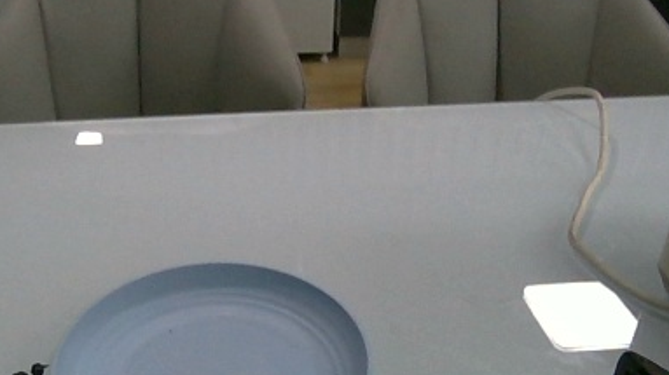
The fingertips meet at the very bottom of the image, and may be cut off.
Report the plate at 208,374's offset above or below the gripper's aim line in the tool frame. 24.9 centimeters down.
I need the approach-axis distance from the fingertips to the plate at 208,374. 26.5 centimeters.
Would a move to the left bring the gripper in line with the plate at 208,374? Yes.
